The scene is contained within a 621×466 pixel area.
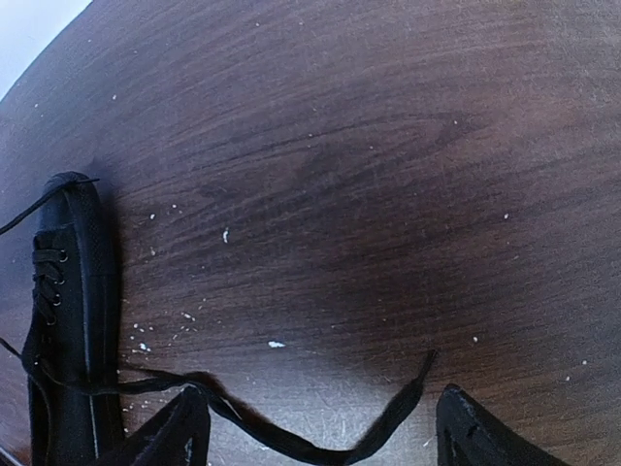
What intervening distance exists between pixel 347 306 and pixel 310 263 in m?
0.029

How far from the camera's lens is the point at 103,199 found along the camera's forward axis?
9.30 inches

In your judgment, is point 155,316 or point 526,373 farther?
point 155,316

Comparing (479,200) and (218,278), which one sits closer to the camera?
(479,200)

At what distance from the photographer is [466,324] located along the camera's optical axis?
5.46 inches

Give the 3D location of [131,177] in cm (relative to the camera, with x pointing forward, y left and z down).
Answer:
(22.8, 14.4, -4.2)

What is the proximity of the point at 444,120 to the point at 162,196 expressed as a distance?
0.609ft

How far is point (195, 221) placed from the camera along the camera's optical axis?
0.648 feet

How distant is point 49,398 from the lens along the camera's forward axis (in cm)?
16.4

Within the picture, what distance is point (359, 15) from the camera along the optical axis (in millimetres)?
187

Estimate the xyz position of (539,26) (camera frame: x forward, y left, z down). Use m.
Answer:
(0.146, -0.141, -0.129)

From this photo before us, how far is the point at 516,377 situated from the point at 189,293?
18.7cm

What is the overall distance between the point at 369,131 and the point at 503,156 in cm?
7.2

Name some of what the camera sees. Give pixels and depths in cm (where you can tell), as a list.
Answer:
- thin black lace (395, 409)
- dark wood-grain table (387, 146): 16.6 cm

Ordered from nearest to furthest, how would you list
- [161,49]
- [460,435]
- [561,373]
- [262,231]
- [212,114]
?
[460,435] < [561,373] < [262,231] < [212,114] < [161,49]

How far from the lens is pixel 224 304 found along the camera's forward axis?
0.594 ft

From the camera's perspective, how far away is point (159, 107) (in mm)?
231

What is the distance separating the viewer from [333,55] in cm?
18.7
